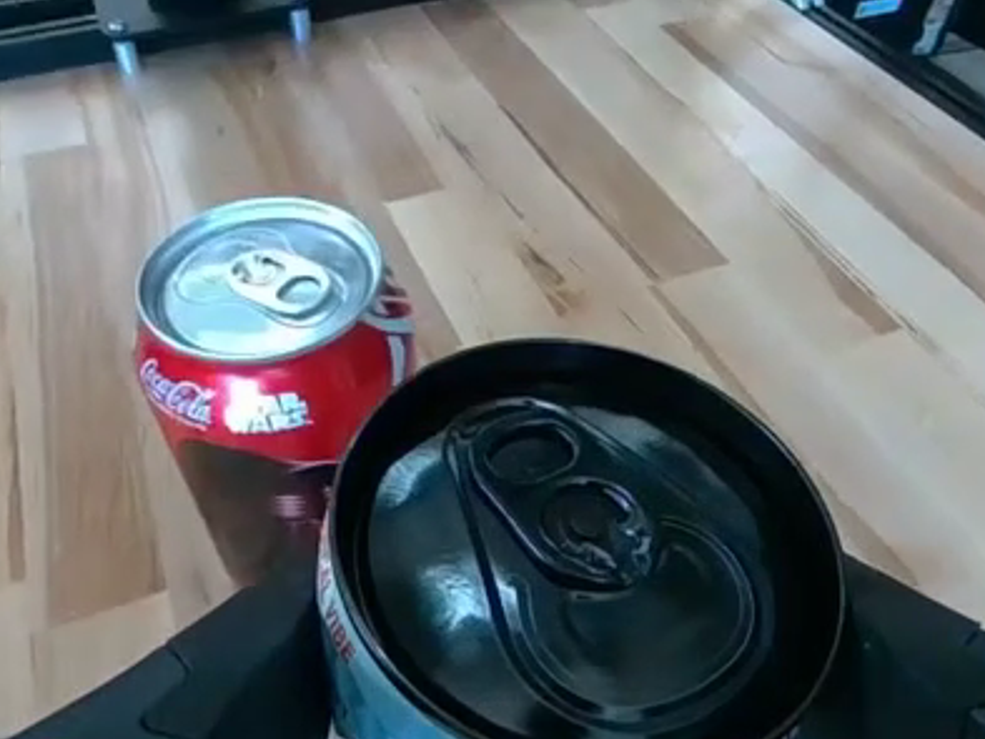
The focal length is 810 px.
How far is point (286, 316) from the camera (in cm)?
17.3
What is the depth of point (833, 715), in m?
0.072
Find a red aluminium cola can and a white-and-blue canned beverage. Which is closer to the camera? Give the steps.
Red aluminium cola can: pixel (274, 311), depth ≈ 17.3 cm
White-and-blue canned beverage: pixel (582, 602), depth ≈ 7.7 cm
Compare the depths: 7.7 < 17.3
Answer: white-and-blue canned beverage
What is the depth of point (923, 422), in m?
0.309
